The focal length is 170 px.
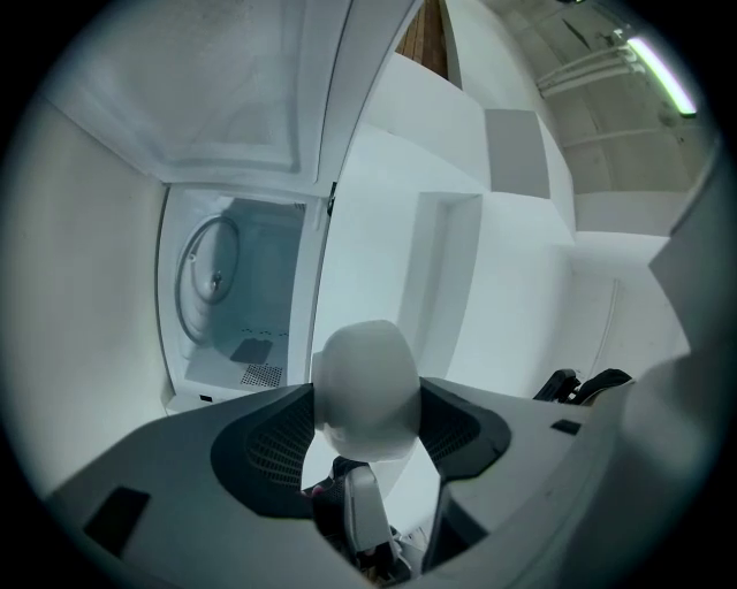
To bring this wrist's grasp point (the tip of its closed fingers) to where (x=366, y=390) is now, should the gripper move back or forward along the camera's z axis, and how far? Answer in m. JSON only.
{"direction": "back", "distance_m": 0.036}

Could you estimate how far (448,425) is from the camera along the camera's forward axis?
58mm

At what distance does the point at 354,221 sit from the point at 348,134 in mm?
415

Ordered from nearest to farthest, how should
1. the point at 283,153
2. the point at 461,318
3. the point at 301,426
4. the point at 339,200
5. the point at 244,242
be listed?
the point at 301,426 < the point at 283,153 < the point at 244,242 < the point at 339,200 < the point at 461,318

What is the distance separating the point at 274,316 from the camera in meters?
0.439

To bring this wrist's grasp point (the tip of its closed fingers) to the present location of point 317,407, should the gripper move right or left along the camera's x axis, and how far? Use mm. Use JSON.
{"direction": "left", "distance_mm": 35}

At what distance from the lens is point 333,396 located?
0.251 ft

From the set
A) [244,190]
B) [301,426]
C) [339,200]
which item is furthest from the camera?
[339,200]

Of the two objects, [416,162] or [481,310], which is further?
[481,310]

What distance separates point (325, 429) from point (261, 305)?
0.434 m

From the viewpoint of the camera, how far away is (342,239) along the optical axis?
490 millimetres

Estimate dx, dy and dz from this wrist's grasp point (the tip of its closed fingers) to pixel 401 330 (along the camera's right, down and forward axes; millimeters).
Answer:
(115, 79, 513)

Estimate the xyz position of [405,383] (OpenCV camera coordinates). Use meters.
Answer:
(0.019, 0.044, 0.079)

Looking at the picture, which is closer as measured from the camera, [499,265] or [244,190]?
[244,190]

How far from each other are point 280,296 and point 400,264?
38.2 centimetres

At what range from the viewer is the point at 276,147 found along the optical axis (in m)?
0.108

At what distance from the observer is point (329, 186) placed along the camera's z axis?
6.30 inches

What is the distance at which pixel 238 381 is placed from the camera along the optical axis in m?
0.220

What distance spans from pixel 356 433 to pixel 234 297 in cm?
44.6

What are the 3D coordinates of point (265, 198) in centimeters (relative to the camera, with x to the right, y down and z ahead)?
(-13.1, -12.4, 18.7)

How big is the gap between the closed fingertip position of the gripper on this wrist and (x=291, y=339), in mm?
155

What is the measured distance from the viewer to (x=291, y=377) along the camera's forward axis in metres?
0.229

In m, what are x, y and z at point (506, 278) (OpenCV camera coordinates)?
(0.528, -0.061, 0.560)

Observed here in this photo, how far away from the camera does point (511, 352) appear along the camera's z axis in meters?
0.707

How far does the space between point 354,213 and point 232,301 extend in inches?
16.10

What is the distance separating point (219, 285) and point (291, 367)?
0.239 m

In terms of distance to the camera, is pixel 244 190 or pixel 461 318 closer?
pixel 244 190
